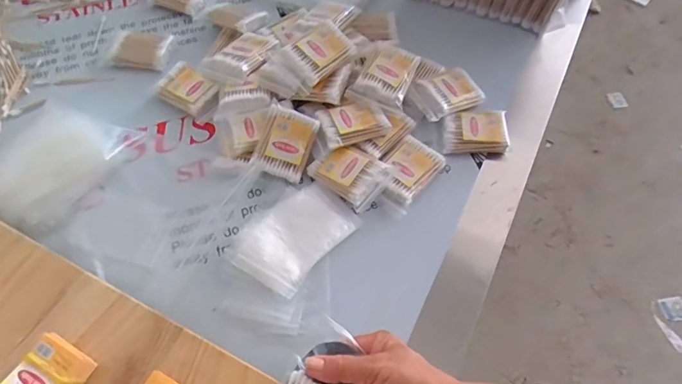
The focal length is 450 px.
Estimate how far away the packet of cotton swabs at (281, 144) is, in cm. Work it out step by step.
Edges: (296, 111), (272, 175)
Physical size ≈ 7.4 cm
Apparent size = √((296 - 272)² + (175 - 111)²) = 68 px
Depth = focal length × physical size / apparent size = 450 × 7.4 / 68 = 49.0 cm
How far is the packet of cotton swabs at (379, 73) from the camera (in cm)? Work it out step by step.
Edges: (395, 46), (374, 100)
Physical size ≈ 6.9 cm
Apparent size = √((395 - 374)² + (100 - 46)²) = 58 px
Depth = focal length × physical size / apparent size = 450 × 6.9 / 58 = 53.5 cm
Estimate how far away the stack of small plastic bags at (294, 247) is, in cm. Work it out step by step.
Edges: (332, 192), (253, 277)
Physical size ≈ 11.8 cm
Apparent size = √((332 - 253)² + (277 - 192)²) = 116 px
Depth = focal length × physical size / apparent size = 450 × 11.8 / 116 = 45.8 cm
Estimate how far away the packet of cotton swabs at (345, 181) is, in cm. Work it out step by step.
Edges: (314, 160), (370, 204)
Physical size ≈ 7.7 cm
Apparent size = √((370 - 314)² + (204 - 160)²) = 71 px
Depth = focal length × physical size / apparent size = 450 × 7.7 / 71 = 48.8 cm
